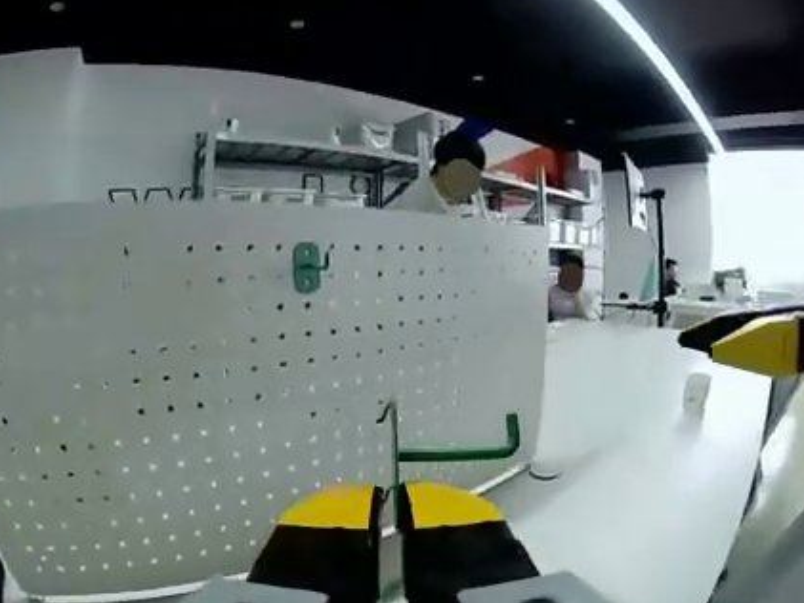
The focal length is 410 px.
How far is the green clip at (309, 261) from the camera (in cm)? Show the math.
Physical size ≈ 4.5 cm
Edges: (301, 293), (314, 243)
Apparent size = √((314 − 301)² + (293 − 243)²) = 52 px
Distance from the camera = focal length × physical size ÷ apparent size = 410 × 4.5 ÷ 52 = 35.5 cm
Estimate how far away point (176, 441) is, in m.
0.290
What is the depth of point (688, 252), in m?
4.330
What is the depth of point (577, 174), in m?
4.386
